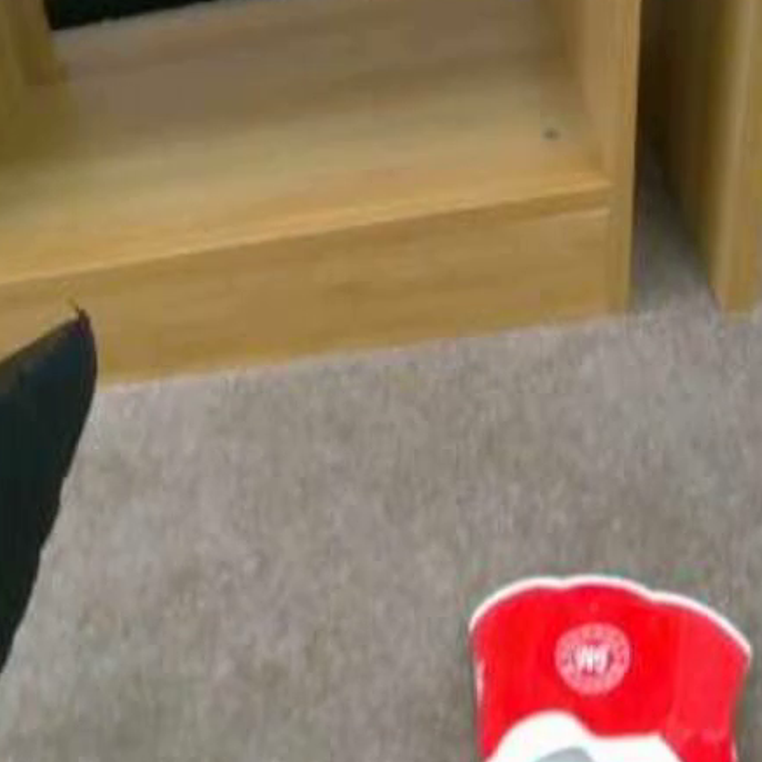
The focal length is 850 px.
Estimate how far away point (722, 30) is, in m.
0.586
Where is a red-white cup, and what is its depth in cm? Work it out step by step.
Location: (609, 677)
Opposite edges: (478, 714), (733, 735)
Size in the image = √((733 − 478)² + (735 − 714)²) = 256 px
True size ≈ 12.4 cm
Distance from the camera = focal length × true size / size in the image = 850 × 12.4 / 256 = 41.2 cm
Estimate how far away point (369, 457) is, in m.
0.617
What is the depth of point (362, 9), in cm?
89.3
